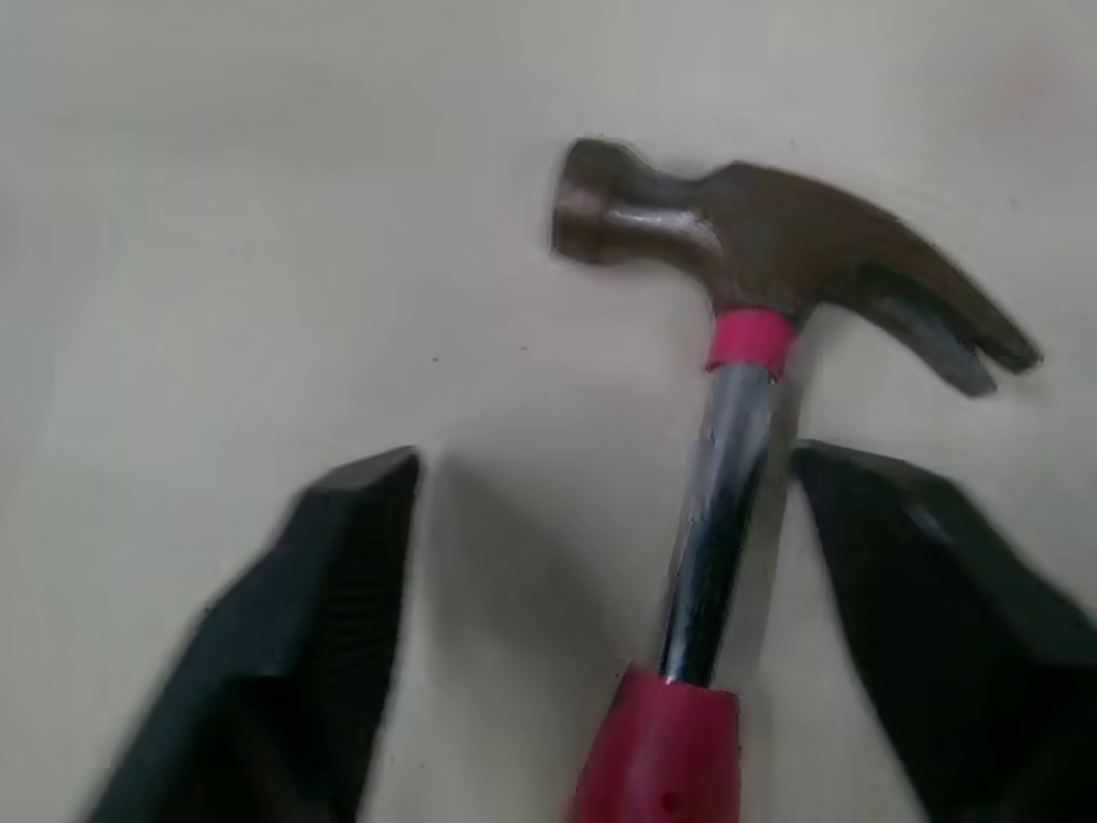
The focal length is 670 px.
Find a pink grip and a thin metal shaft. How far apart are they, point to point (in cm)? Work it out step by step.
Pink grip: at (748, 335), depth ~ 9.1 cm
Thin metal shaft: at (732, 444), depth ~ 9.2 cm
Offset across the image ~ 1.5 cm
Depth offset = 9.2 - 9.1 = 0.1 cm
Straight-line distance = sqrt(offset across the image**2 + depth offset**2) = sqrt(1.5**2 + 0.1**2) = 1.5 cm
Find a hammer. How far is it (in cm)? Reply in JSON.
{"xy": [779, 244], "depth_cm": 9.2}
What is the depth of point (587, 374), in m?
0.100
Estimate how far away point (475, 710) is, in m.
0.087
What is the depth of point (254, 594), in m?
0.065
